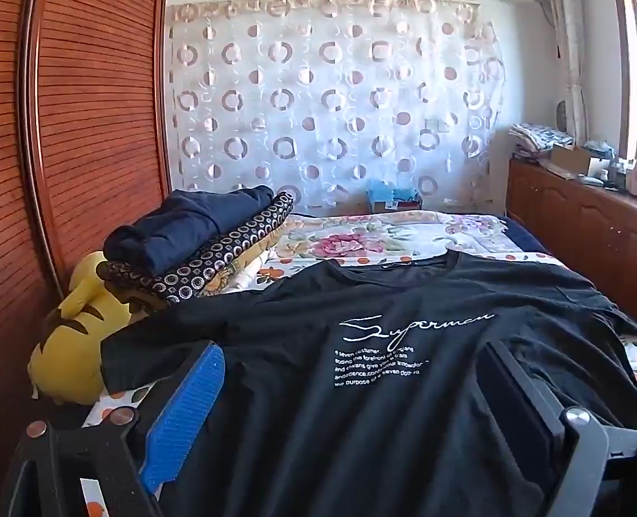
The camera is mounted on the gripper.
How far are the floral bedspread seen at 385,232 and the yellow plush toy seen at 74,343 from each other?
117.6 centimetres
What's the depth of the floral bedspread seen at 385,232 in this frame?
138.6 centimetres
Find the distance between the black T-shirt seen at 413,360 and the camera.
32.2 centimetres
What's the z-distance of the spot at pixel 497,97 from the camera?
185.8 centimetres
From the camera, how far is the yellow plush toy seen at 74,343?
48.7 centimetres
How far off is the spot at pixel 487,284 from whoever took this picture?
44.9 centimetres
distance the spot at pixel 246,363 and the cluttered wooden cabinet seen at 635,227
157.9 centimetres
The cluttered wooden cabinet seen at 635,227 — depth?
99.0 centimetres
